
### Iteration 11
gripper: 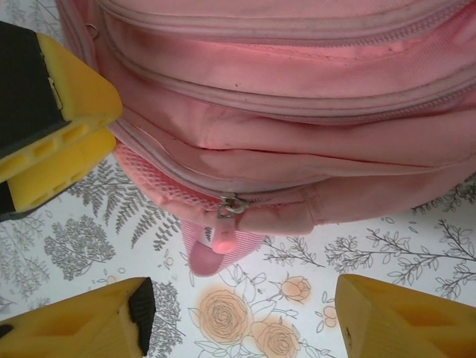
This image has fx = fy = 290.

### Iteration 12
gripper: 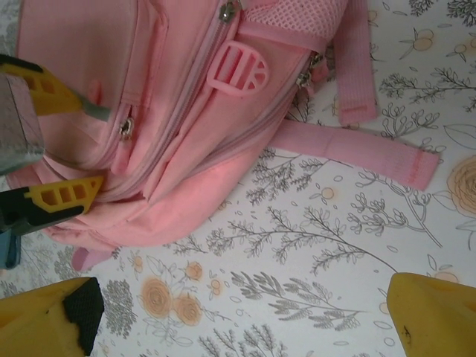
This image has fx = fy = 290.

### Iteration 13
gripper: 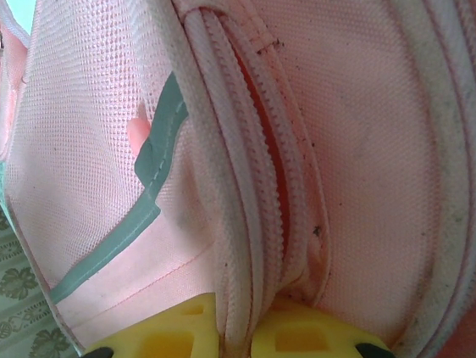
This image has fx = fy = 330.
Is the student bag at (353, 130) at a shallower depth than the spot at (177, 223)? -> yes
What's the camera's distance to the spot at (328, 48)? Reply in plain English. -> 6.8cm or so.
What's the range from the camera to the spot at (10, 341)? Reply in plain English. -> Looks like 60.3cm.
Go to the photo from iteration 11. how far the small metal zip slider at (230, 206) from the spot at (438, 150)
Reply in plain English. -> Roughly 10.4cm in a straight line.
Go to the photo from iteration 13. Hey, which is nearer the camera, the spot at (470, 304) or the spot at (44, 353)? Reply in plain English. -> The spot at (470, 304) is closest.
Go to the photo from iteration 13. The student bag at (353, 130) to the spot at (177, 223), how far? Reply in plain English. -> About 5.4cm apart.
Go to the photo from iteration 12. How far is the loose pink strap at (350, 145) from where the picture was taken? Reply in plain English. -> About 21.8cm from the camera.
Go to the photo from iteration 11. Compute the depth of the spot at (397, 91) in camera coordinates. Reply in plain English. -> Looks like 13.7cm.
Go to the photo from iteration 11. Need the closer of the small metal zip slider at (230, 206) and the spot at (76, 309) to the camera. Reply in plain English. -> The spot at (76, 309), it seems.
